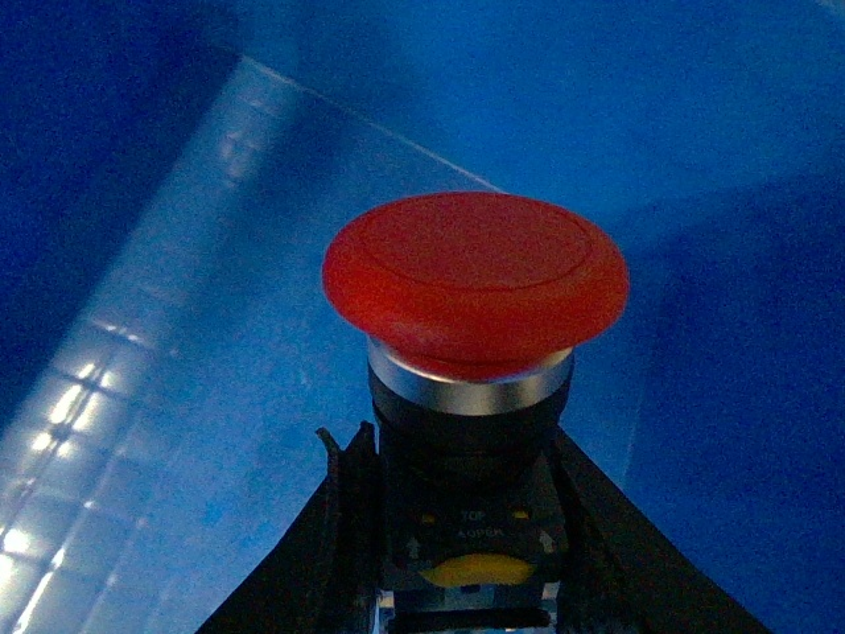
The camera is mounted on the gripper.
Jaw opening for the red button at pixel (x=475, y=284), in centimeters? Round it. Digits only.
4
